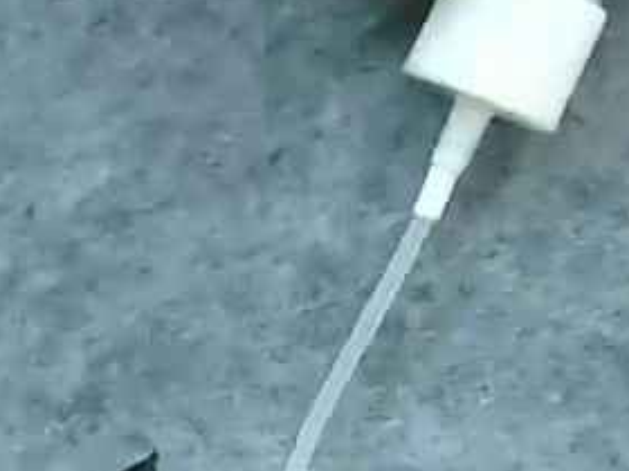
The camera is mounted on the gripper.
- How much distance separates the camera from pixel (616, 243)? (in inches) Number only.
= 6.4
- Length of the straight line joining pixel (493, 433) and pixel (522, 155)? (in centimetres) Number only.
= 4.5
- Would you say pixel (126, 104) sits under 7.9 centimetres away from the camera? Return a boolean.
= false
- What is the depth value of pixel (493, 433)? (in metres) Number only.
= 0.168
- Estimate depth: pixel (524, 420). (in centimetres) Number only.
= 16.7
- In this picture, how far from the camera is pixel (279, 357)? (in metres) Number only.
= 0.167
